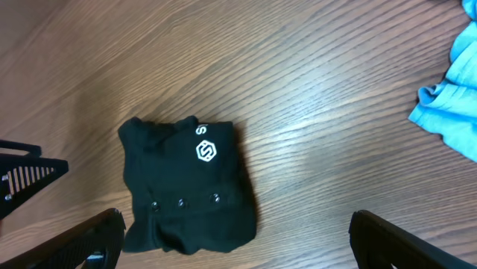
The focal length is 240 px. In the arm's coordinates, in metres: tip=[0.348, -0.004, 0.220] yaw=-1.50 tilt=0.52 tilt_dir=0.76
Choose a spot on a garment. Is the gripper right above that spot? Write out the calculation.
Garment: at (238, 243)
Going straight down, the gripper lands at: (297, 154)
Error right in the image ≈ -0.066 m
Error up in the image ≈ -0.110 m
Image right, in the arm's axes = (cos(yaw), sin(yaw)) = (cos(-1.50), sin(-1.50)) = (0.071, -0.997)
Image up, in the arm's axes = (-sin(yaw), cos(yaw)) = (0.997, 0.071)
Move = error right · image right + error up · image up = -0.066 · (0.071, -0.997) + (-0.110) · (0.997, 0.071) = (-0.114, 0.058) m
Goal = tip + move = (0.348, -0.004) + (-0.114, 0.058) = (0.234, 0.054) m
Distance to move = √((-0.114)² + 0.058²) = 0.128 m
Lined up (within 0.02 m)? 0.128 ≥ 0.02, so no
